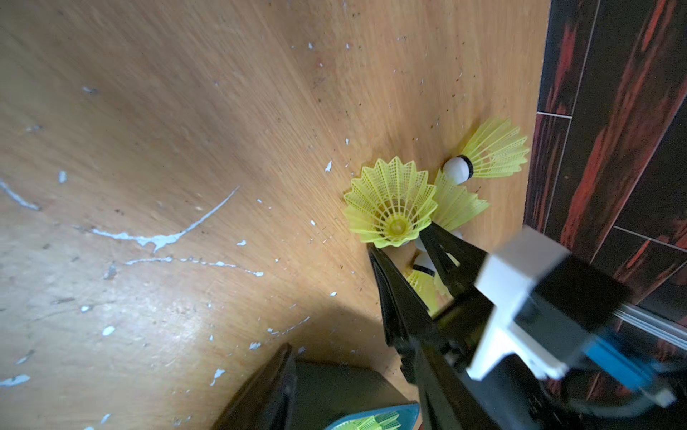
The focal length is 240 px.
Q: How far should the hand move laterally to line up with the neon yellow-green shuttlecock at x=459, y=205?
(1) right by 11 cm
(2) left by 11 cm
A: 1
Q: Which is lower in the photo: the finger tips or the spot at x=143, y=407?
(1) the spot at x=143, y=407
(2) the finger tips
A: 1
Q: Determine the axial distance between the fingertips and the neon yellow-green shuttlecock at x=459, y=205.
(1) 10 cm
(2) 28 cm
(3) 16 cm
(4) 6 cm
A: 3
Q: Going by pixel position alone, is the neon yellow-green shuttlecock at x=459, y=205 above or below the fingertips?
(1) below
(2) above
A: 2
